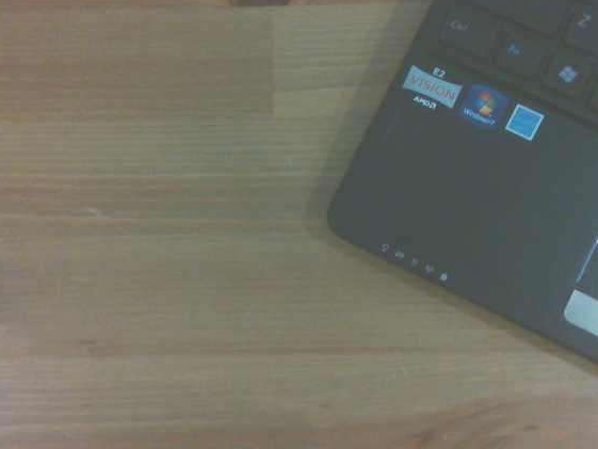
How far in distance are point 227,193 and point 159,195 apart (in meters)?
0.027

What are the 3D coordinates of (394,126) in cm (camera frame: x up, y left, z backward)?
(3.8, -3.7, -24.9)

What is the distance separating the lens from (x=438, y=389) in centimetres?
23.8

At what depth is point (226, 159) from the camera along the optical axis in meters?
0.254

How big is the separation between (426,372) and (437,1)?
0.142 meters

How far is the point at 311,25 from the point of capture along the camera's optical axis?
0.263 m

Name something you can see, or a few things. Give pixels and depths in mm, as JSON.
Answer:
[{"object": "laptop", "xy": [487, 194], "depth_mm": 243}]

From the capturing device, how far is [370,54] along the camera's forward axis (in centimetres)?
26.1

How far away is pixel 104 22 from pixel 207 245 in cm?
10.2

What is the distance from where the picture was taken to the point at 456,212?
0.794ft

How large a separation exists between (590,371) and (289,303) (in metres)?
0.112

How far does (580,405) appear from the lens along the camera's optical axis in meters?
0.237

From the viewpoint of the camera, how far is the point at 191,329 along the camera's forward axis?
24.3 cm

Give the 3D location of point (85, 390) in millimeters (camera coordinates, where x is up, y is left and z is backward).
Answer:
(-62, 80, -240)

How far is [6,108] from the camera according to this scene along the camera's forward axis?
259mm
